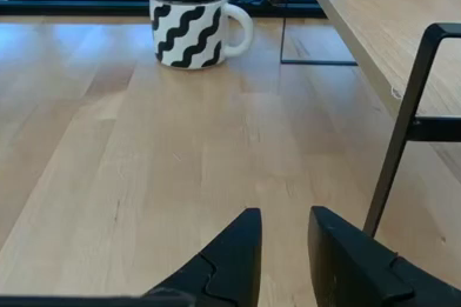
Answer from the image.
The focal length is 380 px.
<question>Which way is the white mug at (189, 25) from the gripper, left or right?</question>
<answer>left</answer>
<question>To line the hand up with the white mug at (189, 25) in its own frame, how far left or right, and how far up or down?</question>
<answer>left: 90 mm, then up: 53 mm</answer>
